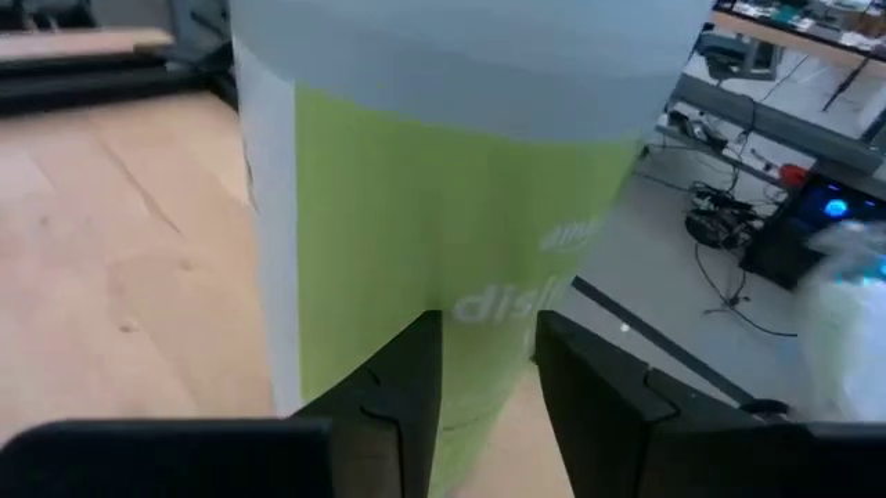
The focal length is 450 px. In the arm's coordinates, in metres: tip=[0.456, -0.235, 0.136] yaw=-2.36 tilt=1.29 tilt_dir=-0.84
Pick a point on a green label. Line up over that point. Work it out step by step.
Green label: at (485, 263)
Going straight down, the gripper lands at: (488, 326)
Error right in the image ≈ -0.004 m
Error up in the image ≈ 0.001 m
Image right, in the arm's axes = (cos(yaw), sin(yaw)) = (cos(-2.36), sin(-2.36)) = (-0.710, -0.704)
Image up, in the arm's axes = (-sin(yaw), cos(yaw)) = (0.704, -0.710)
Move = error right × image right + error up × image up = -0.004 × (-0.710, -0.704) + 0.001 × (0.704, -0.710) = (0.004, 0.002) m
Target = tip + move = (0.456, -0.235) + (0.004, 0.002) = (0.460, -0.233) m
Distance to move = √(0.004² + 0.002²) = 0.004 m
Lined up already (within 0.02 m)? 0.004 < 0.02, so yes
